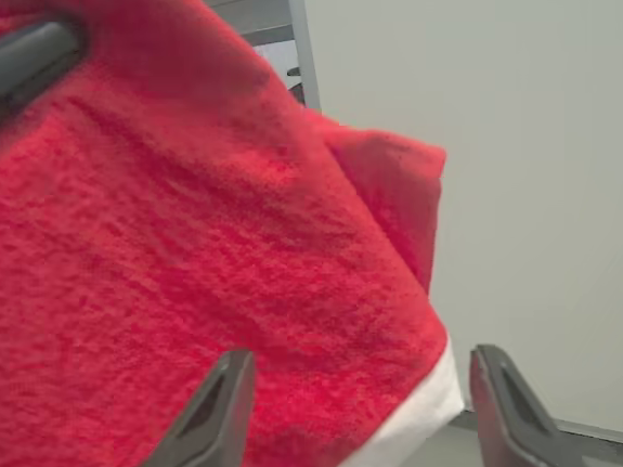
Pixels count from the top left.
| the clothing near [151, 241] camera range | 14.1 cm |
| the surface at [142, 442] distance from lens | 12.9 cm |
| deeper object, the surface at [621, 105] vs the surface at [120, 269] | The surface at [621, 105] |
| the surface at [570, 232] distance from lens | 68.6 cm |
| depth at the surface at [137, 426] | 13.0 cm |
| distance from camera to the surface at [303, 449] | 13.3 cm |
